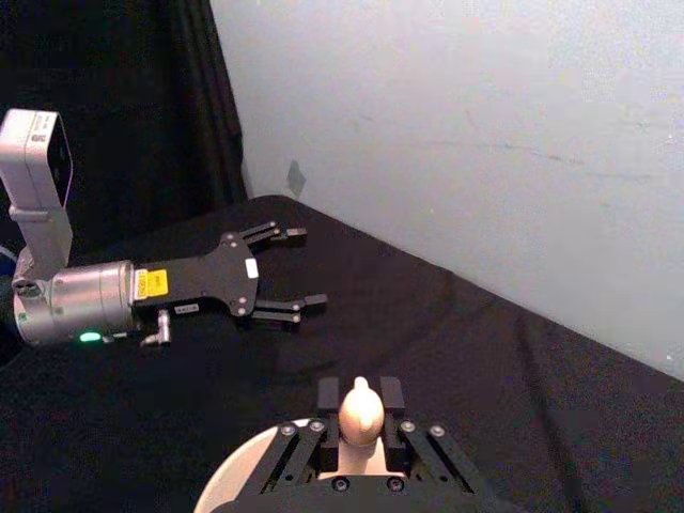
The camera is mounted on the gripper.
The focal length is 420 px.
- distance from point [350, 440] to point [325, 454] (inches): 0.6
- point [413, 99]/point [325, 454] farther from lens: point [413, 99]
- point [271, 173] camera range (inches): 34.3
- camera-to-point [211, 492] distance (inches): 9.8
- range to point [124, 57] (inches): 31.0
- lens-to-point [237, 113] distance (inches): 35.2
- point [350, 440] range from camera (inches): 5.7
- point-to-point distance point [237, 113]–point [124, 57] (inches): 9.0
